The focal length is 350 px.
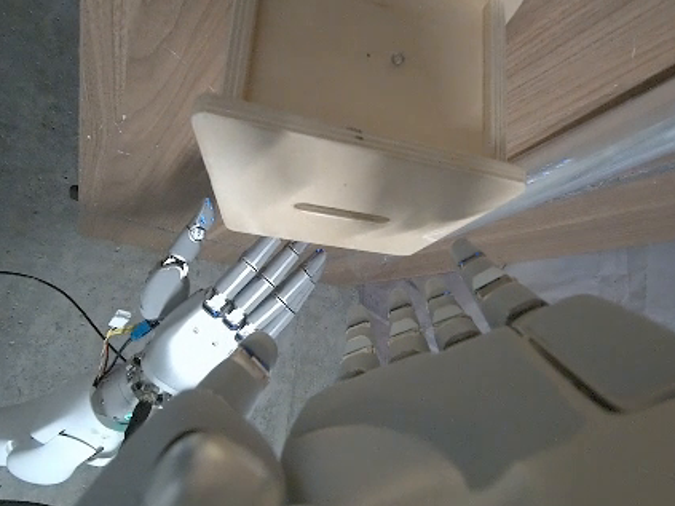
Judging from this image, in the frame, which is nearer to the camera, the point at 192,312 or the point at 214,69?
the point at 214,69

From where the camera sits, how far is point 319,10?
0.547 ft

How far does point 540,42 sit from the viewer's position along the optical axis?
0.730 ft

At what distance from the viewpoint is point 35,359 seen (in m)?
0.753

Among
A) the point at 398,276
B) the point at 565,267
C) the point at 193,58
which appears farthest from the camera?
the point at 398,276

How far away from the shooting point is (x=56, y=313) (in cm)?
78.1

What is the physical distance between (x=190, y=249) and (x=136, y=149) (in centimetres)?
15.0

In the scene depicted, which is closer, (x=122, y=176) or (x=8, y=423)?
(x=8, y=423)

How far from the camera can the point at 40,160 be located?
795 millimetres

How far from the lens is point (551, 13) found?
0.205 meters

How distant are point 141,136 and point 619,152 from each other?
1.442ft

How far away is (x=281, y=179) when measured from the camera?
17.0 centimetres

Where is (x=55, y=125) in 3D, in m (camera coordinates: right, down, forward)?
(-0.601, -0.248, 0.814)

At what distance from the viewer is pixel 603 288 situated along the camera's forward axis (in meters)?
0.578

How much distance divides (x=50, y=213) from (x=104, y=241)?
10.6 centimetres

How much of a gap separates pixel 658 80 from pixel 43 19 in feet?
3.552

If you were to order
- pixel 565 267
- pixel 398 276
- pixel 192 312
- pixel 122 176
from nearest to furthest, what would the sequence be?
pixel 192 312, pixel 122 176, pixel 565 267, pixel 398 276

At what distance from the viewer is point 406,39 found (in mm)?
173

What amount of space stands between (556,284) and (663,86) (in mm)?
487

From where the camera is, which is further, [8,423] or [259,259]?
[8,423]

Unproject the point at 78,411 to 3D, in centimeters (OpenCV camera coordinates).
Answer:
(-26.7, 15.2, 38.0)

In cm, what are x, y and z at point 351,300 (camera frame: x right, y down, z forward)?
(5.3, 15.4, 121.2)

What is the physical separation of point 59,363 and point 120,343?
1.693 feet
